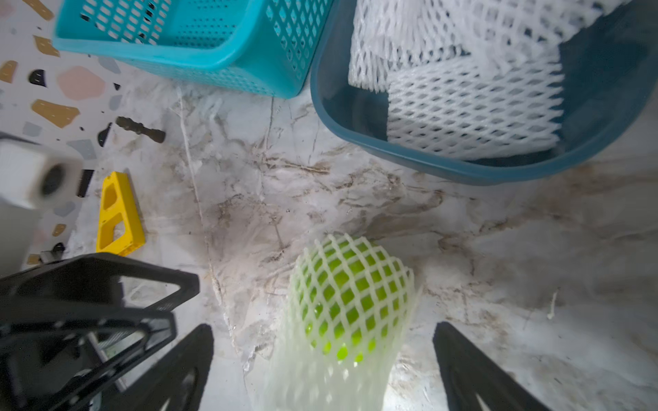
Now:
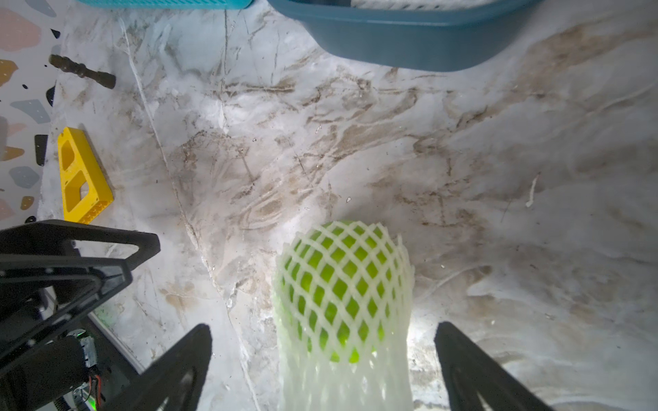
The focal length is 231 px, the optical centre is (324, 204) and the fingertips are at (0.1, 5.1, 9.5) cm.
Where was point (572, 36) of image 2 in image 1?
[583, 170]
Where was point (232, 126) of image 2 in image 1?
[268, 195]
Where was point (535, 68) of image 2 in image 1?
[551, 192]
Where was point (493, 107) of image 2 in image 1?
[513, 220]
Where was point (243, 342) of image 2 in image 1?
[255, 409]
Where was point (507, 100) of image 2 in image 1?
[526, 215]
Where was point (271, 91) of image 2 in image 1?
[307, 170]
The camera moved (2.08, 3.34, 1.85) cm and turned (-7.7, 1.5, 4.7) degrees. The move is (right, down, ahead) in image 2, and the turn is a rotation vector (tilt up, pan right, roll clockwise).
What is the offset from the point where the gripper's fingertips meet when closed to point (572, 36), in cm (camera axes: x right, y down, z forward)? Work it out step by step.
Match in image 1: (583, 170)
Lens distortion: small, but non-square pixels can throw off triangulation
Depth ≈ 12.6 cm
Right of the camera ≈ 13.6 cm
Down from the camera ≈ -8.6 cm
Offset = (right, down, depth) - fingertips = (13.6, -8.6, 12.6) - (0.1, 5.1, 9.5) = (13.5, -13.7, 3.1) cm
Between the fingers? no
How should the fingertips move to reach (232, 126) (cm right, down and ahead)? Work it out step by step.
Match in image 1: (268, 195)
Lens distortion: small, but non-square pixels can throw off triangulation
Depth ≈ 22.1 cm
Right of the camera ≈ -8.8 cm
Down from the camera ≈ -6.9 cm
Offset = (right, down, depth) - fingertips = (-8.8, -6.9, 22.1) - (0.1, 5.1, 9.5) = (-8.9, -12.0, 12.6) cm
Between the fingers? no
